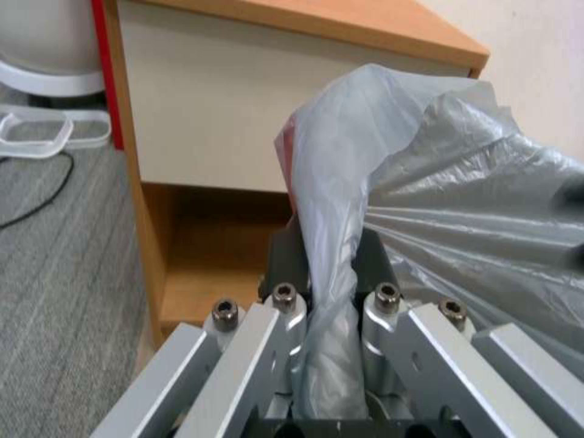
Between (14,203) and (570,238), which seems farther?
(14,203)

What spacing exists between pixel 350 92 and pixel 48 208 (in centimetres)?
79.2

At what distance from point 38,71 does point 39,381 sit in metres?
0.663

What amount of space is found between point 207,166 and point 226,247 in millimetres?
270

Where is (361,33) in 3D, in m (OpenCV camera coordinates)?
(0.066, -0.131, 0.279)

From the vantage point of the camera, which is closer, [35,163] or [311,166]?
[311,166]

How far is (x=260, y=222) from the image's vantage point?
661 millimetres

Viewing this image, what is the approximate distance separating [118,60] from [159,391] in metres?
0.281

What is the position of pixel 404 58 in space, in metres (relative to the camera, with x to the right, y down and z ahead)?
(0.115, -0.123, 0.305)

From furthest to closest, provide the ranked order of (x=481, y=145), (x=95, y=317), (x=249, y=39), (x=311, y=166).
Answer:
(x=95, y=317) → (x=249, y=39) → (x=481, y=145) → (x=311, y=166)

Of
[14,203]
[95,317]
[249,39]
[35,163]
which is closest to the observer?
[249,39]

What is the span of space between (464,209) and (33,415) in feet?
1.905

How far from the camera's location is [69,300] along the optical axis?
0.541 m

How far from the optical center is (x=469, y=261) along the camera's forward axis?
0.513 feet

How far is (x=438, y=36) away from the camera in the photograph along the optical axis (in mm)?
311

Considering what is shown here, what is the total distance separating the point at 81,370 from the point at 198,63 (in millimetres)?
431

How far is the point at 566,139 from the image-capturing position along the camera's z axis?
2.861ft

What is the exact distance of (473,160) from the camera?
135 millimetres

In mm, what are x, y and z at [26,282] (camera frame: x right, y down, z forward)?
(-493, 89, 548)

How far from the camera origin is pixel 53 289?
0.548m

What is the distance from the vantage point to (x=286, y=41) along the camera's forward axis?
285 mm

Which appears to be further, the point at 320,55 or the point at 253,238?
the point at 253,238

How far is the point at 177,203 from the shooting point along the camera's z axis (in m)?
0.612
